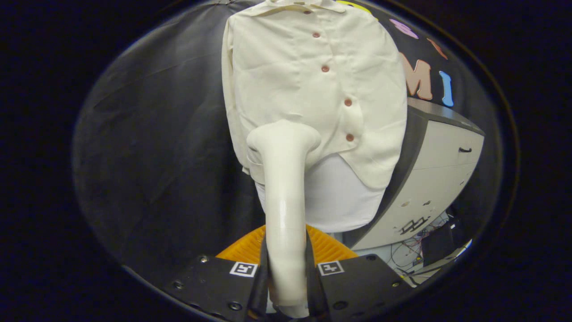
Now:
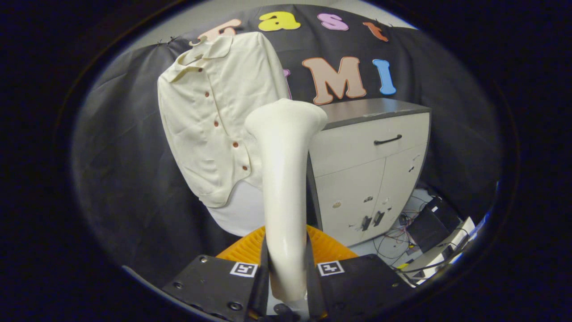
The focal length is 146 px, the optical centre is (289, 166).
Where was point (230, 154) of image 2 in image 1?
[336, 113]
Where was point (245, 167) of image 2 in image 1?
[350, 136]
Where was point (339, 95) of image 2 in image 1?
[412, 92]
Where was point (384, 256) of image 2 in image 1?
[394, 262]
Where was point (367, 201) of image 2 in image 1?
[425, 204]
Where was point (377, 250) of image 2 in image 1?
[391, 255]
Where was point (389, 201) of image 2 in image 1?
[434, 209]
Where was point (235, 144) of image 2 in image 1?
[348, 101]
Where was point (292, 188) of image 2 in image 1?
moved
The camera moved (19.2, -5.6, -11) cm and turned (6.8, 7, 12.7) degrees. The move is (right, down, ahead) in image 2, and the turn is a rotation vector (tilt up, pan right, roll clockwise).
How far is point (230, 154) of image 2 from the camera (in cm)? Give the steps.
Same point in image 1: (336, 113)
Lens distortion: too large to triangulate
Depth ≈ 37.4 cm
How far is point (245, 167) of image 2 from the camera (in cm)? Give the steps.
Same point in image 1: (350, 136)
Lens distortion: too large to triangulate
Depth ≈ 39.1 cm
